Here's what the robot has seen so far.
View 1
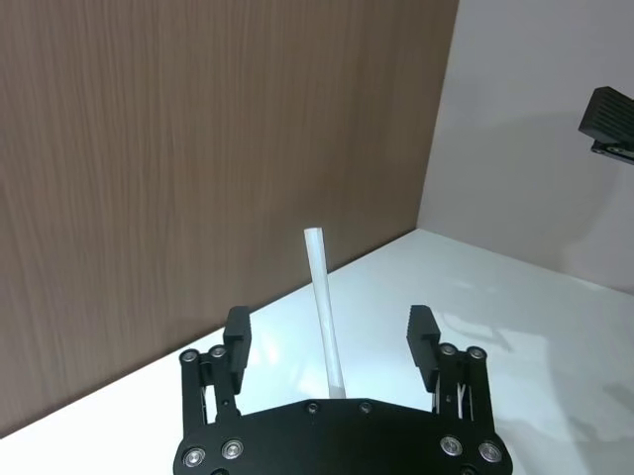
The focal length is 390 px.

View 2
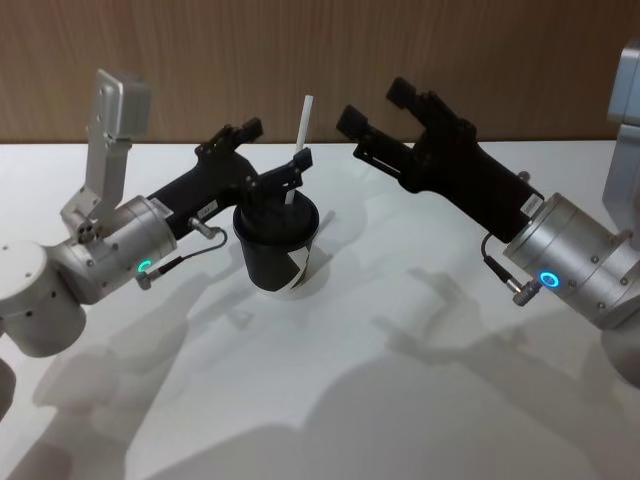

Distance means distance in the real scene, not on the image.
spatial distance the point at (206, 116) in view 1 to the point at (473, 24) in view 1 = 53.2 centimeters.
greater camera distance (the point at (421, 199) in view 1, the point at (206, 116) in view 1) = The point at (421, 199) in view 1.
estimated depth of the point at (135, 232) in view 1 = 32.4 centimeters.
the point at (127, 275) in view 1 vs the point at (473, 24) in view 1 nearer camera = The point at (127, 275) in view 1.
